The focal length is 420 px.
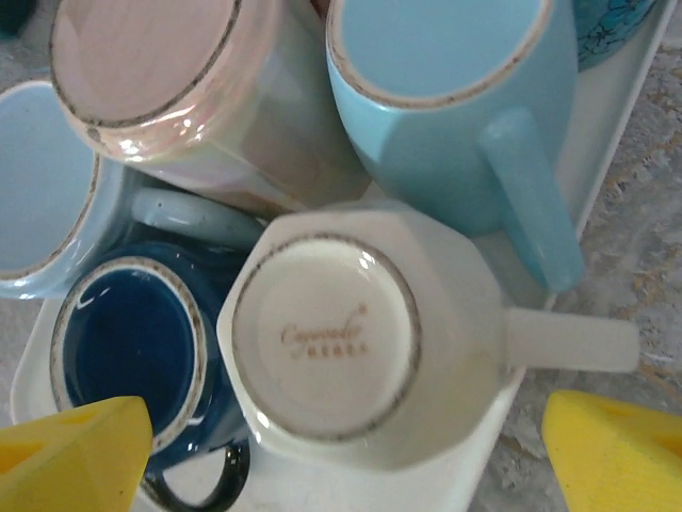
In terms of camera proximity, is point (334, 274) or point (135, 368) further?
point (135, 368)

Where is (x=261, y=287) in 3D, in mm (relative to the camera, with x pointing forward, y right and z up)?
(100, -19, -7)

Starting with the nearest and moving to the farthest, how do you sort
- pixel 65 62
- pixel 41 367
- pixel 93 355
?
pixel 65 62
pixel 93 355
pixel 41 367

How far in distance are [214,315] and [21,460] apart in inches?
2.81

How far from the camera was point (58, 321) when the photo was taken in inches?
6.19

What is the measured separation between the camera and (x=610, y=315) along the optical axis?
0.173 meters

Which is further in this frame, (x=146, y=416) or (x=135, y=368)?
(x=135, y=368)

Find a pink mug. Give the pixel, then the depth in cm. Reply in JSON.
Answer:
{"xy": [160, 74], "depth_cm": 11.5}

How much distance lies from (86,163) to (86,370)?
0.080 metres

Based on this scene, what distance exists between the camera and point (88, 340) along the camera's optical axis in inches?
6.05

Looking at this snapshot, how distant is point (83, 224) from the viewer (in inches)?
6.30

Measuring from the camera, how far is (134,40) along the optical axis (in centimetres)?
12.0

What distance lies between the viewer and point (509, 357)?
107mm

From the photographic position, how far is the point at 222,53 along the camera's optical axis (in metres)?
0.108

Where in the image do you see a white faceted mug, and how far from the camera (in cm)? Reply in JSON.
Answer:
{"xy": [326, 336], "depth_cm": 9.5}

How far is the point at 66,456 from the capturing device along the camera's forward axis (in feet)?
0.223

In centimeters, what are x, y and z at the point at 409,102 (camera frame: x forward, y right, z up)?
(10.3, 1.7, 3.8)

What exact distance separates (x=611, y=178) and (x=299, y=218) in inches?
5.96

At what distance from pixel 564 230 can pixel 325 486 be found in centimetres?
16.0
